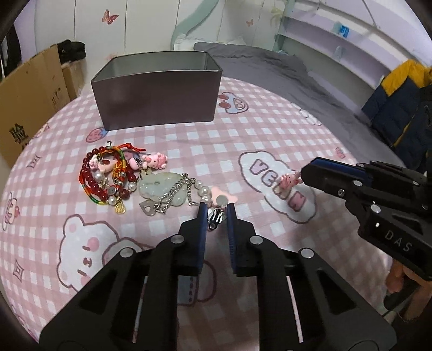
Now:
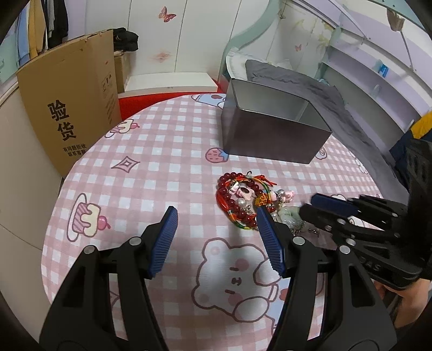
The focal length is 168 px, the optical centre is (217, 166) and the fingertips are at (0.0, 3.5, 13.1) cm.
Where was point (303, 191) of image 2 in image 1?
[190, 153]
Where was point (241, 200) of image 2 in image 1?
[97, 173]
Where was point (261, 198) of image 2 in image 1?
[115, 167]
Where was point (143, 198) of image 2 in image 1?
[37, 185]
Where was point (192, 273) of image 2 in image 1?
[57, 249]
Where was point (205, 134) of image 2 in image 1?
[94, 118]
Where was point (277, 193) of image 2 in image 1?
[139, 159]
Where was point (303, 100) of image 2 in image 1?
[202, 54]
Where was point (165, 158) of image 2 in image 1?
[57, 148]
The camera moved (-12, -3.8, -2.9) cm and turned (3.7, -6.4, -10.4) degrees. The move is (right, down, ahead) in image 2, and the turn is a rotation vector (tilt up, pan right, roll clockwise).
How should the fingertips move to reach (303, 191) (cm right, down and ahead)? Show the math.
In image 1: (190, 153)
Lens distortion: too large to triangulate
Depth by eye ≈ 19.8 cm
Right of the camera ≈ 11.4 cm
Down from the camera ≈ 3.3 cm
From the fingertips = (right, down, depth) - fingertips = (11.4, 3.3, 19.8) - (0.0, 3.5, 13.1) = (11.4, -0.2, 6.7) cm
If I closed now, would that point be between the fingertips? no
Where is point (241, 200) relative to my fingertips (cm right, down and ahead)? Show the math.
In image 1: (97, 173)
Lens distortion: too large to triangulate
Depth by eye ≈ 16.5 cm
Right of the camera ≈ 2.5 cm
Down from the camera ≈ 3.4 cm
From the fingertips = (right, down, depth) - fingertips = (2.5, 3.4, 16.5) - (0.0, 3.5, 13.1) = (2.5, -0.1, 3.4) cm
If I closed now, would that point be between the fingertips? no
